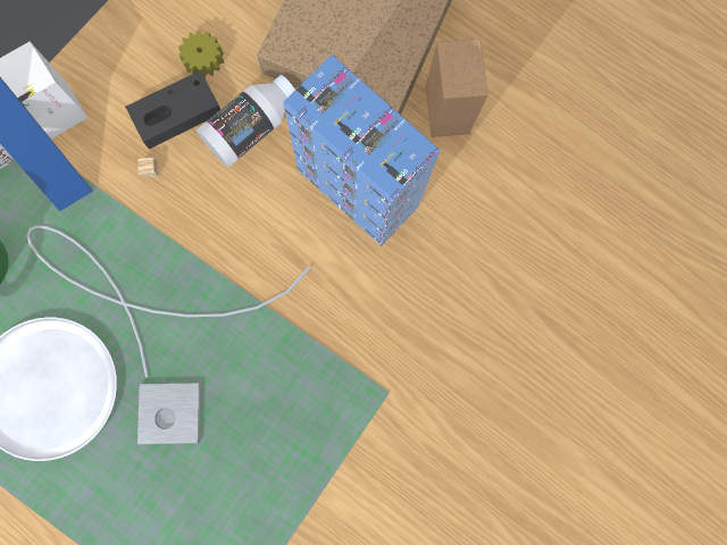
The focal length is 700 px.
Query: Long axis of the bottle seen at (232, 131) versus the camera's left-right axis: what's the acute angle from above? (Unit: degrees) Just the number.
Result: 43
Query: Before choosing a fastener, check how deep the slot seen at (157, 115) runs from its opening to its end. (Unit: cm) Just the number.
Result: 1.8
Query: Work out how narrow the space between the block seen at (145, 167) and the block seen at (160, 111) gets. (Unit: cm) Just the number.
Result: 1.7
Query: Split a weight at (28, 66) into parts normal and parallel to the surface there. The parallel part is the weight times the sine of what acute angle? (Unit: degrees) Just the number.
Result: 0
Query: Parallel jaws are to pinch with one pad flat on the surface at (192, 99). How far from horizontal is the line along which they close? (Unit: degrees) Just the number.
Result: 90
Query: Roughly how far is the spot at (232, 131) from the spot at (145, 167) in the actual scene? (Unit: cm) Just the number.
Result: 11.6
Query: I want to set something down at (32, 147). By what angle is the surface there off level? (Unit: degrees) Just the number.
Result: 51
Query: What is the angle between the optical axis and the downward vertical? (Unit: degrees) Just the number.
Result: 10
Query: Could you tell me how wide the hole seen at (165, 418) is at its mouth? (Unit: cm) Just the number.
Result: 2.3
